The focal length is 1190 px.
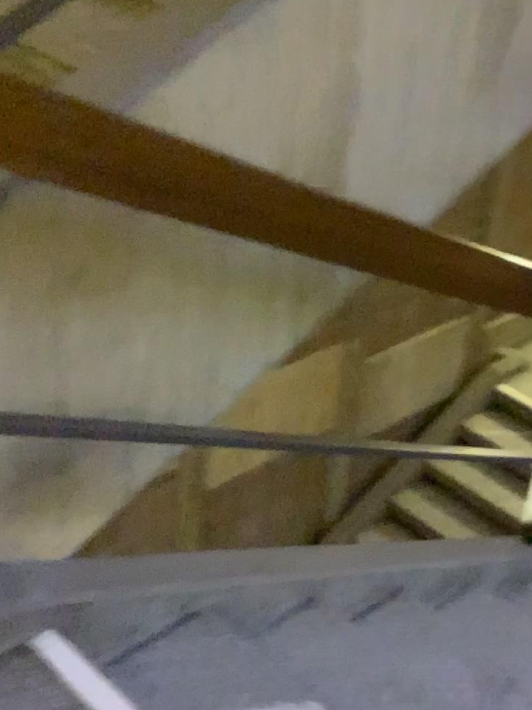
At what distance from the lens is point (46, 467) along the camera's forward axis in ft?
7.08

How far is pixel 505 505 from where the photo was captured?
11.0 ft

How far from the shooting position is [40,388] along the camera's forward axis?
6.63 ft

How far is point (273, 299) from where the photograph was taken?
239cm

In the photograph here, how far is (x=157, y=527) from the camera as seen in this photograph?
7.92 ft

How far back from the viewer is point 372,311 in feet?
8.78

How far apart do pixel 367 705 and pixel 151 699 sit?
43cm

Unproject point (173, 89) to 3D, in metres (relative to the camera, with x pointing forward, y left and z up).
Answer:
(1.96, 0.15, 0.44)

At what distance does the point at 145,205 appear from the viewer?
1.77 m

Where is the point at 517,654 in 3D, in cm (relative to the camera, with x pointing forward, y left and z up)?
(277, -59, -70)

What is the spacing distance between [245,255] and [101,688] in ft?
2.82

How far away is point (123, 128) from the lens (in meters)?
1.68

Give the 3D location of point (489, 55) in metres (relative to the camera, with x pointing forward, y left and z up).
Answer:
(2.51, -0.48, 0.64)

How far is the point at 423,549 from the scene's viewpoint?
3.02m
